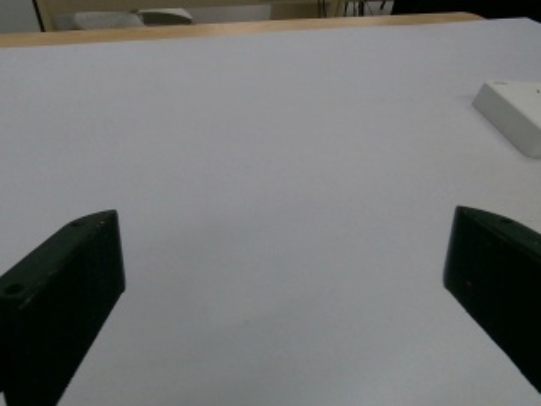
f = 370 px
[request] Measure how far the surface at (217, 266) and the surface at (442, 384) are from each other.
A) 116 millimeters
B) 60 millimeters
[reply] A)
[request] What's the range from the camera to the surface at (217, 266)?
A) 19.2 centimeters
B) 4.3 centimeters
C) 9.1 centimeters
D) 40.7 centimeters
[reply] A)
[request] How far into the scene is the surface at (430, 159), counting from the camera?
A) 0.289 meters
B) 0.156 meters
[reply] A)
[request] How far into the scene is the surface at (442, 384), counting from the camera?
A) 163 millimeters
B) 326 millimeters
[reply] A)
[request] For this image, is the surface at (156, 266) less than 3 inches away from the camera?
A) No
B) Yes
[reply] A)
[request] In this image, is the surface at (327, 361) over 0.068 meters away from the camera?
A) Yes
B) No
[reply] A)
